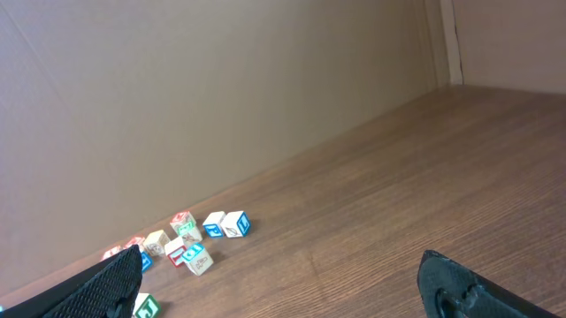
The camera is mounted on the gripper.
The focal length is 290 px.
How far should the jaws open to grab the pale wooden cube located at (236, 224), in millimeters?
45 millimeters
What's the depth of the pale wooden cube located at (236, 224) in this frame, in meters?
0.450 meters
